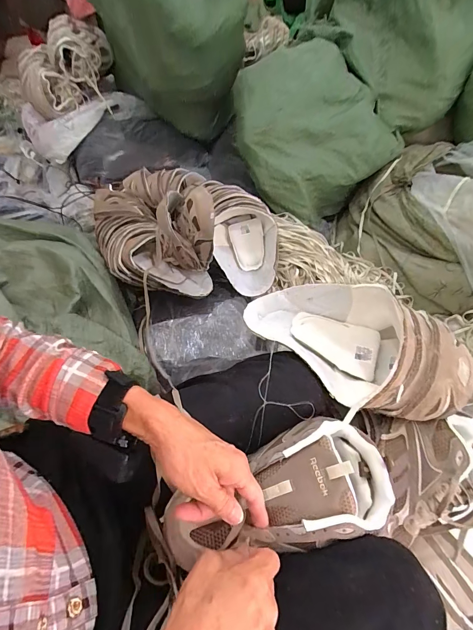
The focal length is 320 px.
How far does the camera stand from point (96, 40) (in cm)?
106.6

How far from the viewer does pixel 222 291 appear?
2.698ft

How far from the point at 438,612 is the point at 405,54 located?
1.571 meters

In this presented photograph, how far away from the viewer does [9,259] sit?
2.396 ft

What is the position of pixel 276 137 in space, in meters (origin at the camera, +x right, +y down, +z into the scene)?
(0.116, -0.515, 0.918)

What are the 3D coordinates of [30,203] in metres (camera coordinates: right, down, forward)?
(-0.674, -0.364, 1.038)

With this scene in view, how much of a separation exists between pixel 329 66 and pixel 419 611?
1168 millimetres

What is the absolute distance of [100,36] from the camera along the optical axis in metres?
1.064

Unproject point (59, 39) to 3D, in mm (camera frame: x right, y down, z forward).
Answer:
(-599, -934, 1075)

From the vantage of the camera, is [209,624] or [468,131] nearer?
[209,624]

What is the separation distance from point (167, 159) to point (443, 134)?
104.9 centimetres

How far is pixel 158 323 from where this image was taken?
0.740 metres

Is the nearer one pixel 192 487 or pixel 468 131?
pixel 192 487

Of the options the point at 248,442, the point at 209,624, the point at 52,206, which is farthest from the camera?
the point at 52,206

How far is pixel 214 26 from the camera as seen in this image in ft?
3.341

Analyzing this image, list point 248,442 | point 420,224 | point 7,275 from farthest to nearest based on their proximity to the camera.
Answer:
point 420,224 → point 7,275 → point 248,442

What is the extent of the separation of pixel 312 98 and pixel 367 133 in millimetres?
187

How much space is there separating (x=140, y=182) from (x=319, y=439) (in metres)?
0.789

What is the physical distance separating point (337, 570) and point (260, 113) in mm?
997

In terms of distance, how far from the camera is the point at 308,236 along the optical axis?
927mm

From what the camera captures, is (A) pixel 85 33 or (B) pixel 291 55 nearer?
(B) pixel 291 55

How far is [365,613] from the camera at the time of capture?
9.99 inches

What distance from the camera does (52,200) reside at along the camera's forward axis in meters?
1.129
